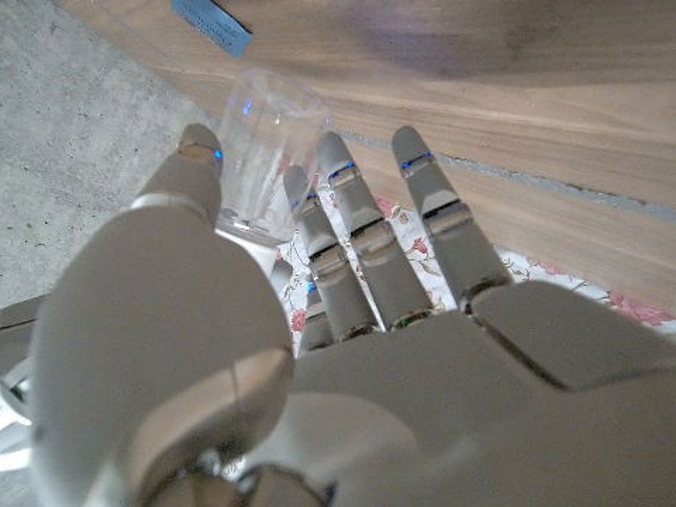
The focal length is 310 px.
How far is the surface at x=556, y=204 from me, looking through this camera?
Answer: 27 cm.
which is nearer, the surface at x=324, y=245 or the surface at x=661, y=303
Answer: The nearer one is the surface at x=324, y=245.
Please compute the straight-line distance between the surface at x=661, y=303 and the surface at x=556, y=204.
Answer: Just about 21 cm.
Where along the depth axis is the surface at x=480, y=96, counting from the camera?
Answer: Roughly 19 cm.
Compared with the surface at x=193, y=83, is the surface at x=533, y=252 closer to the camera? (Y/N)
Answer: Y
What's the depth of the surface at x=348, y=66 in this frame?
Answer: I'd say 22 cm.
